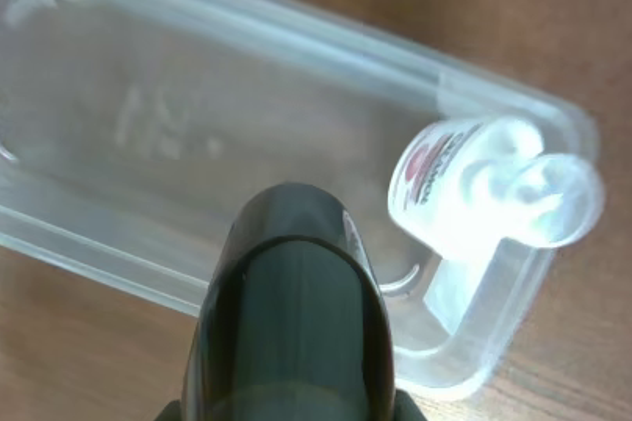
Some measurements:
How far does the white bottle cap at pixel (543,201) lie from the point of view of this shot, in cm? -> approx. 16.9 cm
